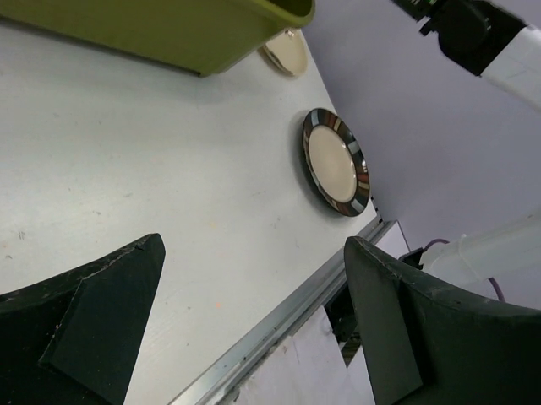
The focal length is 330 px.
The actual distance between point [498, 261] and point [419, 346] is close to forty-five centimetres.
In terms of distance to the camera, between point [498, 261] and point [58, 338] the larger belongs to point [498, 261].
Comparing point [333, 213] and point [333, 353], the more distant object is point [333, 213].
